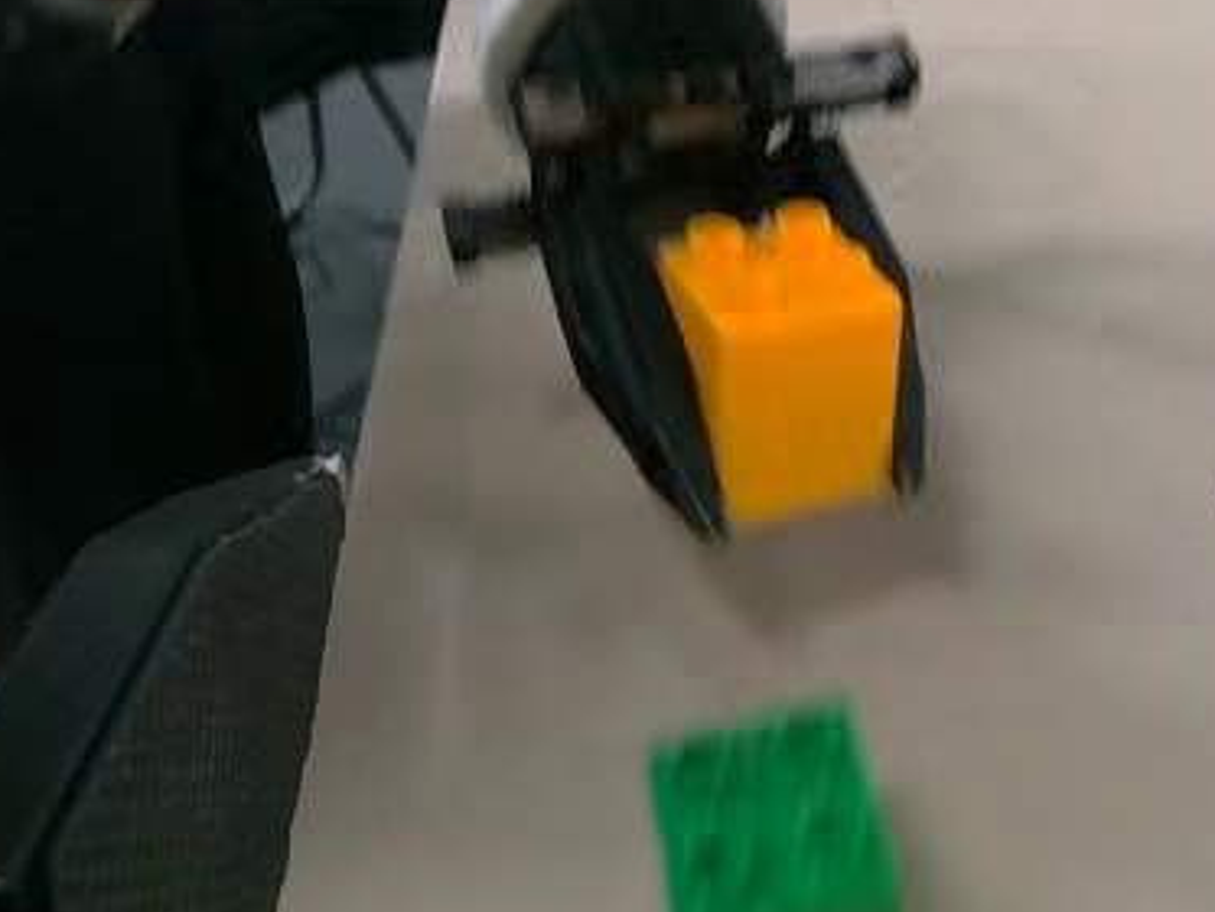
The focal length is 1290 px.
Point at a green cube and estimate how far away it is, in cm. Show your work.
Position in the image: (783, 861)
Endpoints: (669, 900), (895, 847)
Size in pixels = sqrt((895 - 669)^2 + (900 - 847)^2) = 232 px
Physical size: about 2.8 cm
Distance from the camera = focal length * physical size / size in pixels = 1290 * 2.8 / 232 = 15.6 cm
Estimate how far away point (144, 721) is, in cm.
6.5
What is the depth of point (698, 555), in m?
0.25
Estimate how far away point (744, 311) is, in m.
0.20
